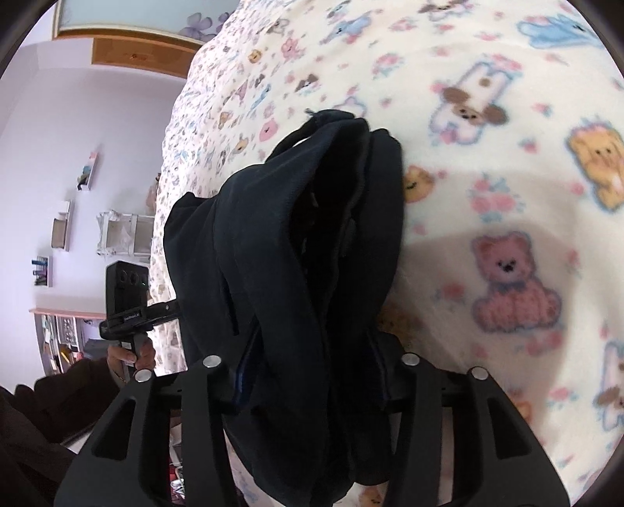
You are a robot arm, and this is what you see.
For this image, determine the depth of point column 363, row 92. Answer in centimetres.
Somewhere near 11.2 cm.

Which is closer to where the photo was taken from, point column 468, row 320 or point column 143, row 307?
Closer: point column 468, row 320

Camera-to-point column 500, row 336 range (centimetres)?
That's 6.1 cm.

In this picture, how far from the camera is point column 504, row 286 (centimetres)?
Somewhere near 6.3 cm.

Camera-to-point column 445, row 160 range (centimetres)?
Maybe 8.1 cm.

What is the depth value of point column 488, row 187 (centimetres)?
6.8 cm.

